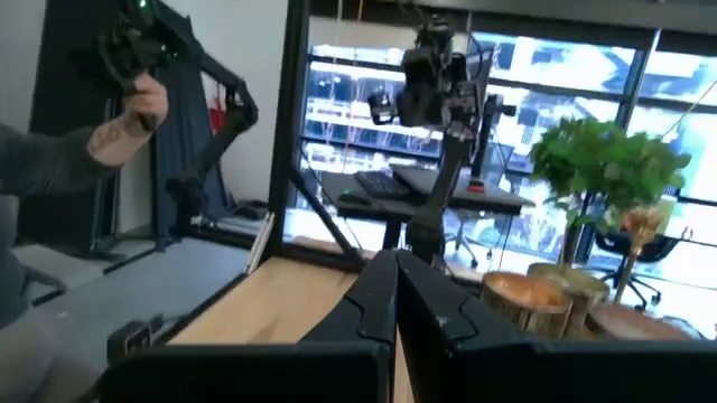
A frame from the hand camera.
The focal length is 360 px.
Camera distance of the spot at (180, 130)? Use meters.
From the viewpoint of this photo, the spot at (180, 130) is 2.932 meters away.
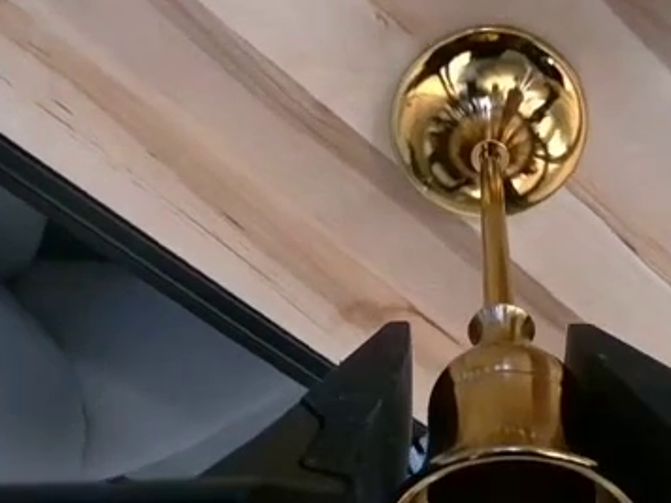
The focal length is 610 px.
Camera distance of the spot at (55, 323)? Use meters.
From the viewpoint of this photo, the spot at (55, 323) is 0.572 meters away.
